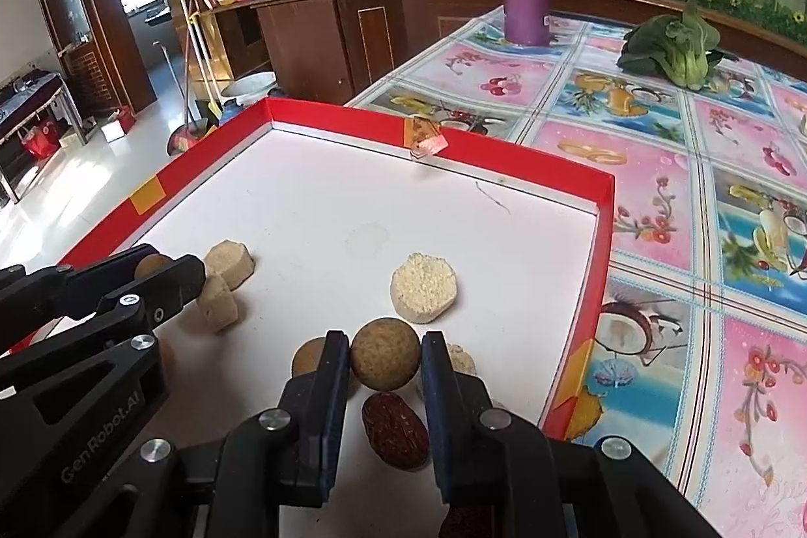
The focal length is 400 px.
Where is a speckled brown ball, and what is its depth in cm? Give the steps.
Pixel: (387, 349)
Opposite edges: (385, 318), (385, 391)
Apparent size = 391 - 318 = 73 px
True size ~ 2.2 cm
Distance = focal length * true size / apparent size = 400 * 2.2 / 73 = 12.1 cm
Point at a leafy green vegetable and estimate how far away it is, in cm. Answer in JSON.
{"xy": [673, 46], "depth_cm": 30.9}
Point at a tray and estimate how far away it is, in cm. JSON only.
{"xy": [325, 193], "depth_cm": 24.3}
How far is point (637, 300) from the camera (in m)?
0.17
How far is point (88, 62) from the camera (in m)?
2.73
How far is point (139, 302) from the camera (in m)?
0.11
